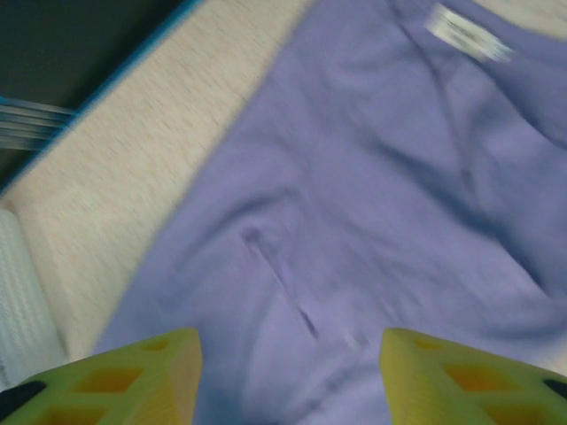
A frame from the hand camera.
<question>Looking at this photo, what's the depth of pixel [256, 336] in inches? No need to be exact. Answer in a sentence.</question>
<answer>The camera is separated from pixel [256, 336] by 14 in.</answer>
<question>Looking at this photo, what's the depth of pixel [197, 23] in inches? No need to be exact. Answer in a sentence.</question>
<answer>The camera is separated from pixel [197, 23] by 14 in.</answer>
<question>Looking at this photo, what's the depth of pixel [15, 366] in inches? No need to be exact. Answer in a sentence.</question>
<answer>The camera is separated from pixel [15, 366] by 18 in.</answer>
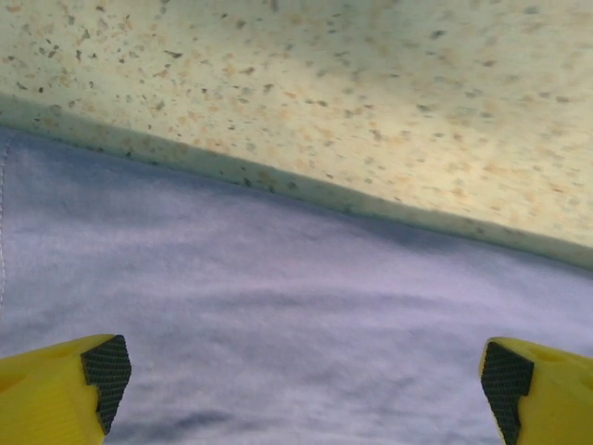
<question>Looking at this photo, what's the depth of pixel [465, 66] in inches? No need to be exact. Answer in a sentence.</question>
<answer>The camera is separated from pixel [465, 66] by 5 in.</answer>
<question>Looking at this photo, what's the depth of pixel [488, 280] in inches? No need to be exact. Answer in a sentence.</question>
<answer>The camera is separated from pixel [488, 280] by 6 in.</answer>
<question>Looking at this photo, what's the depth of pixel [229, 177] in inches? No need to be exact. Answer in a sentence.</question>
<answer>The camera is separated from pixel [229, 177] by 5 in.</answer>
